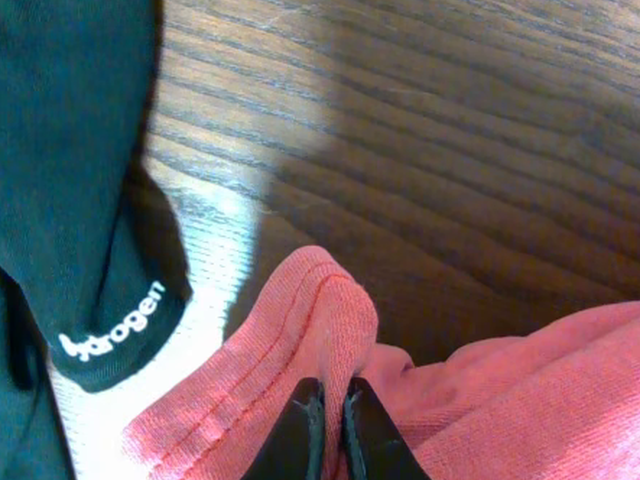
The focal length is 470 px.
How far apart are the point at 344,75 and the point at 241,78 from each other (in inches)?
1.55

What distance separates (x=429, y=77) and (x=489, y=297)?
0.094 m

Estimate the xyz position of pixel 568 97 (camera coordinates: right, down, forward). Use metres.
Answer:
(0.095, -0.055, 0.175)

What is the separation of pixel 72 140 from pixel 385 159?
0.382 ft

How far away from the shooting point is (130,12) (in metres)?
0.167

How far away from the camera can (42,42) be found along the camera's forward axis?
0.169m

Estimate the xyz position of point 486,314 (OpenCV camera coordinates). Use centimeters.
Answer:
(7.2, 3.2, 20.0)

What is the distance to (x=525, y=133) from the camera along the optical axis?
7.07 inches

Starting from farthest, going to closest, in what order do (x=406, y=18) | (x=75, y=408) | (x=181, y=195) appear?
(x=75, y=408), (x=181, y=195), (x=406, y=18)

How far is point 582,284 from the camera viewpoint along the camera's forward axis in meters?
0.194

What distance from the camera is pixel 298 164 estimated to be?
18.8 centimetres

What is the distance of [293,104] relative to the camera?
0.598ft

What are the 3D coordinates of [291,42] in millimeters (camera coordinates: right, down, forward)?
(-11, -74, 176)

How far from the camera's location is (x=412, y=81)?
0.582 ft

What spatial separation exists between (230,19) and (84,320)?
0.409 ft

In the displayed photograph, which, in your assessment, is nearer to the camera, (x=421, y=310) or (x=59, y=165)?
(x=59, y=165)

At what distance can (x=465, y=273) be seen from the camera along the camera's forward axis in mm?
196

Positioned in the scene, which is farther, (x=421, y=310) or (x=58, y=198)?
(x=421, y=310)

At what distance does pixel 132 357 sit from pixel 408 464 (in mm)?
153

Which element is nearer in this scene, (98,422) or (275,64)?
(275,64)

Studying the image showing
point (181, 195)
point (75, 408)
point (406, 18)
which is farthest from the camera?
point (75, 408)

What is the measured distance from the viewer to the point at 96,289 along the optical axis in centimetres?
17.5
